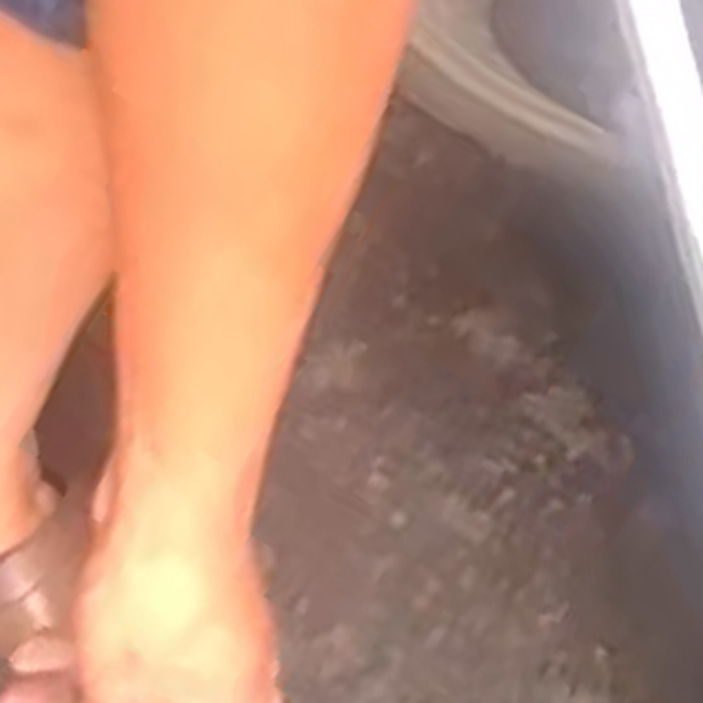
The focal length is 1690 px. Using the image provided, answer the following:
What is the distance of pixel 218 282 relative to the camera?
437 millimetres

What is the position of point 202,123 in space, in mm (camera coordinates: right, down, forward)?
(-36, -55, 405)

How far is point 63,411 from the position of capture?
0.815m

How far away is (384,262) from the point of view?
0.998 metres

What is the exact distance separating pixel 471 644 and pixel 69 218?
31.8cm

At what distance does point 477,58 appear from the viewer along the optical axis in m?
0.882

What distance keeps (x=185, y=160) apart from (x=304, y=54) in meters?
0.054

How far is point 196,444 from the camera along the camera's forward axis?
0.481 metres

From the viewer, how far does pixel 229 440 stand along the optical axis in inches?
18.64

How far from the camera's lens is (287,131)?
396 mm

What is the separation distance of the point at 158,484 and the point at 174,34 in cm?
15.4

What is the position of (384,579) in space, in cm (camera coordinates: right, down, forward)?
(1.7, 11.5, 86.4)

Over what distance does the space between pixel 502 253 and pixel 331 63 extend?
2.011ft

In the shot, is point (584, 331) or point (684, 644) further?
point (584, 331)

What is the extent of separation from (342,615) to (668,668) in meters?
0.161

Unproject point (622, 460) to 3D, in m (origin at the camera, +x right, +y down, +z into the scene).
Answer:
(0.145, 0.058, 0.907)

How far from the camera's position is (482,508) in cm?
88.8

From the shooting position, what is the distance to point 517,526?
2.896ft

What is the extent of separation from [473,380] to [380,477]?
0.083 meters
